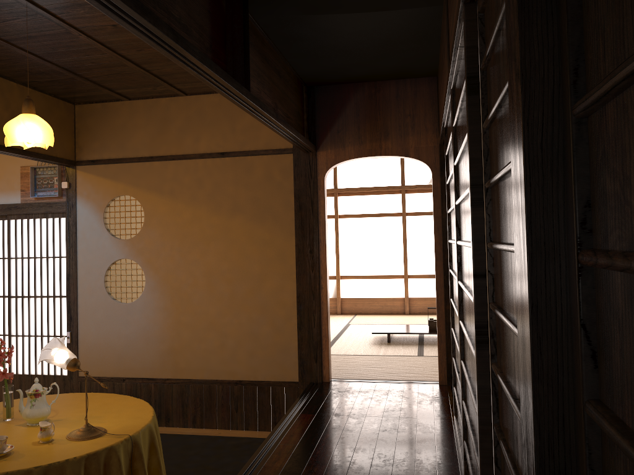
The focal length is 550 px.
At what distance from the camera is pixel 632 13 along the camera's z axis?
0.55 metres

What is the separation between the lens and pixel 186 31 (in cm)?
243

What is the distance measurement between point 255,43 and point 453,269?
6.20 ft

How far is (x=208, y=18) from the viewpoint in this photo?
2.70 metres

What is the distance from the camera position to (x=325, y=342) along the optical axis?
4.75 metres

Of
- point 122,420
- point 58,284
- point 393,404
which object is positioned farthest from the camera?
point 58,284

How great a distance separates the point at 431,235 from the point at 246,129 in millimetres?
8671

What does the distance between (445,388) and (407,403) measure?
54 centimetres

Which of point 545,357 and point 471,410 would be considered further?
point 471,410

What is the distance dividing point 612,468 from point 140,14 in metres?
1.81

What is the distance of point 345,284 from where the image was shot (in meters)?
13.0

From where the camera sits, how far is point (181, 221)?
5040 millimetres

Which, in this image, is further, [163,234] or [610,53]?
[163,234]

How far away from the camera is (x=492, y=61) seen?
5.33ft

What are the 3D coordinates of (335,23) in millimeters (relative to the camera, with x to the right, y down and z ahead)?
(114, -1241, 3439)

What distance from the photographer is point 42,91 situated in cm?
483

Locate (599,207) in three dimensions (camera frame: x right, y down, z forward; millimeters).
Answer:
(349, -17, 678)

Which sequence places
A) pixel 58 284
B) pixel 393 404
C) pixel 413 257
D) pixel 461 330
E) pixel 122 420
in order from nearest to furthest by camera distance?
pixel 461 330, pixel 122 420, pixel 393 404, pixel 58 284, pixel 413 257

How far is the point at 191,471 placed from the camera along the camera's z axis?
13.2ft

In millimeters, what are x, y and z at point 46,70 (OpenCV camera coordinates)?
(-2108, -1175, 4271)

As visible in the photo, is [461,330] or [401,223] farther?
[401,223]

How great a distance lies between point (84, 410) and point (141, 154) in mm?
2576

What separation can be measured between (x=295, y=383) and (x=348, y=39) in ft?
9.44
